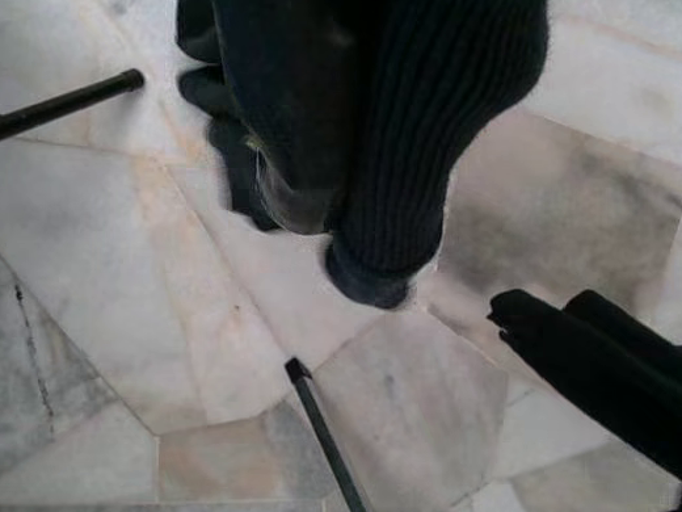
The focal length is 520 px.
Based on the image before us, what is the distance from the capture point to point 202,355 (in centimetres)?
71.6

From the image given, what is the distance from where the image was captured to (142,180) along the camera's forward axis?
0.657 metres

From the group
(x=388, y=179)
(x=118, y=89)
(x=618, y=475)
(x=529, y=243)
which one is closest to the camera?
(x=388, y=179)

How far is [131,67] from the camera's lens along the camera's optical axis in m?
0.626

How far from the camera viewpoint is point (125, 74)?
23.55 inches

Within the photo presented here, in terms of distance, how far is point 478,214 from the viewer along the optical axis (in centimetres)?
67.2

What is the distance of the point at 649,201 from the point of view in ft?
2.198

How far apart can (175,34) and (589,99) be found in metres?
0.510

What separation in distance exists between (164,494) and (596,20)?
866 mm

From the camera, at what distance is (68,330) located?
2.304ft

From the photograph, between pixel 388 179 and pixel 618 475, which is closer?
pixel 388 179

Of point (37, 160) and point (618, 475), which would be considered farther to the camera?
point (618, 475)

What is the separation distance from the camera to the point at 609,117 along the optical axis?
0.648 m

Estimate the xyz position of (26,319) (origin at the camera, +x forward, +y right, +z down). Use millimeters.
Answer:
(697, -426, 86)

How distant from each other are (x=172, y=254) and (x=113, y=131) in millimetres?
168

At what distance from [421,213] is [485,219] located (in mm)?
625

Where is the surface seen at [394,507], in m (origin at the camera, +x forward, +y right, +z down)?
(0.780, 0.081, 0.379)

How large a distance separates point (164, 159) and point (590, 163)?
21.14 inches

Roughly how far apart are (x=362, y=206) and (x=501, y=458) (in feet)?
2.619

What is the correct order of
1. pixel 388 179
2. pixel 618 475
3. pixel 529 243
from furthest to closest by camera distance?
1. pixel 618 475
2. pixel 529 243
3. pixel 388 179

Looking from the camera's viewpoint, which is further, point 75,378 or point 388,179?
point 75,378

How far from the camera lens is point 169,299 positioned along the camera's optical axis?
2.281ft

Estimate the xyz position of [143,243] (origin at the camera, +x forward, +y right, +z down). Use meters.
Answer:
(0.676, -0.257, -0.016)
